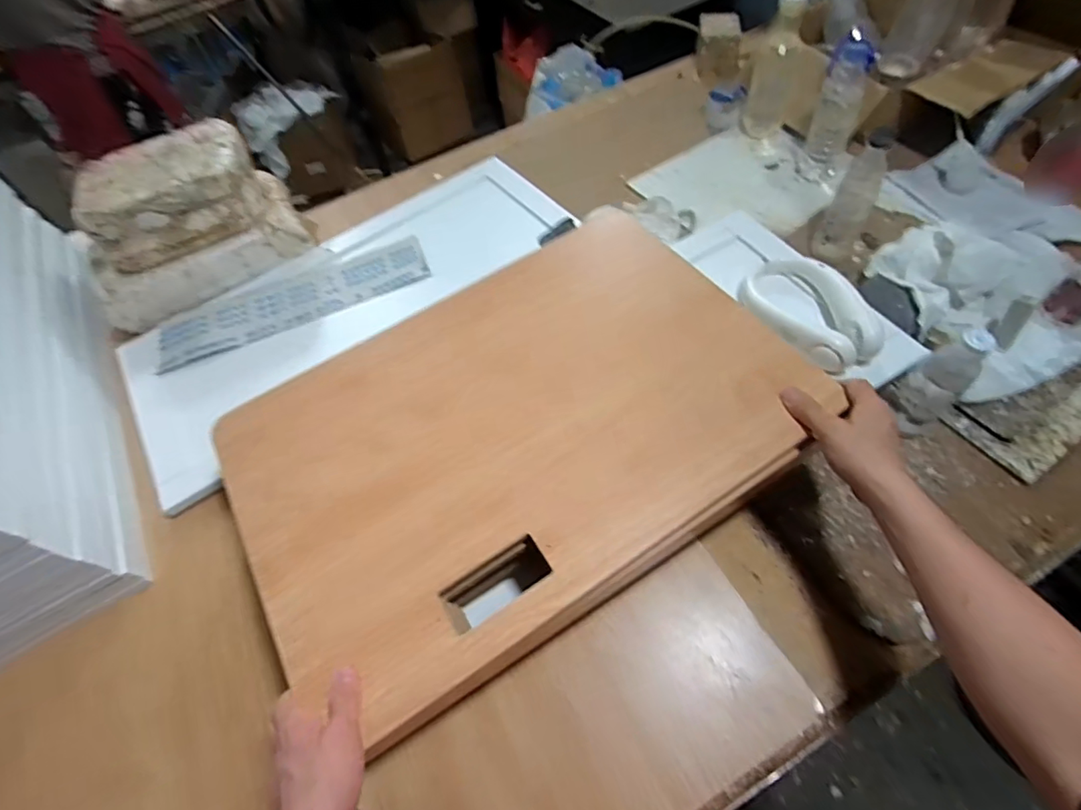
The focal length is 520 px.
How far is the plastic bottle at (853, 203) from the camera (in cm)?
79.8
